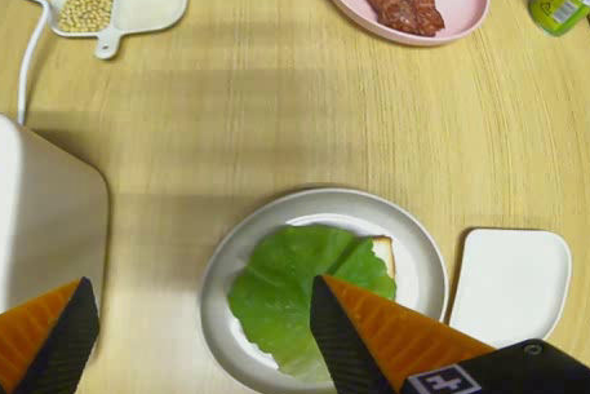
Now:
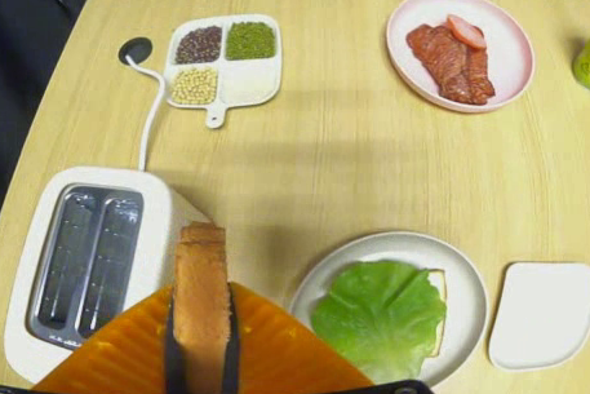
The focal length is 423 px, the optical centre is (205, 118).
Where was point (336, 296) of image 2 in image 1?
[257, 271]
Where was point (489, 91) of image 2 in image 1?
[438, 22]
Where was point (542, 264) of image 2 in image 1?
[505, 231]
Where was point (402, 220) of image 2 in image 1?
[335, 172]
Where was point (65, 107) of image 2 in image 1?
out of view
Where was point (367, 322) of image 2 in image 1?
[297, 303]
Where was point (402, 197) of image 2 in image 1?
[334, 142]
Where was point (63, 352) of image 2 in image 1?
out of view
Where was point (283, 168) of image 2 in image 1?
[187, 107]
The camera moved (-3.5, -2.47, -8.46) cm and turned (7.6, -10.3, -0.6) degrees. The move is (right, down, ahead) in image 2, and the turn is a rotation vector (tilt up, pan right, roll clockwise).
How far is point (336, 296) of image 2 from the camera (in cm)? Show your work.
In image 1: (257, 271)
Lens distortion: too large to triangulate
Depth by eye ≈ 35.9 cm
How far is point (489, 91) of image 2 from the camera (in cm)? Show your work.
In image 1: (438, 22)
Lens distortion: too large to triangulate
Depth by eye ≈ 42.9 cm
